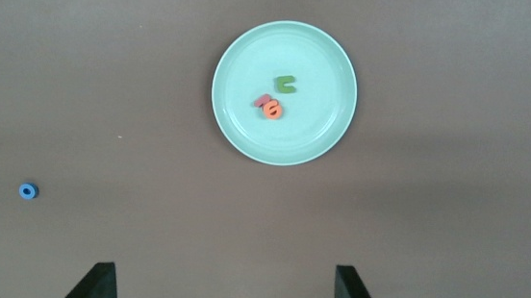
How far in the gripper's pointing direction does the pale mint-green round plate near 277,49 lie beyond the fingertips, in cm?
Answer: 36.9 cm forward.
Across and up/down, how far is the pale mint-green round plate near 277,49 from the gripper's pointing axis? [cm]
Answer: It's 4.7 cm right and 14.0 cm up.
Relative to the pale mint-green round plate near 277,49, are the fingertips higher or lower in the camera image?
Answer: The fingertips are lower in the camera image.
